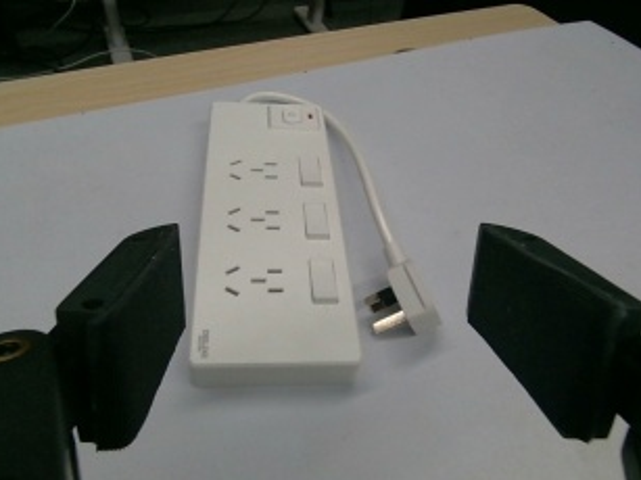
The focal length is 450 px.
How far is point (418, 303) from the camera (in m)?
0.237
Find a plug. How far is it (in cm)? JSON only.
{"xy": [404, 299], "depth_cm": 24.0}
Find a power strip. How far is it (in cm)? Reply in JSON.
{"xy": [274, 337], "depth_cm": 22.7}
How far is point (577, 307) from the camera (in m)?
0.077
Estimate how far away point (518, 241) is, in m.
0.094
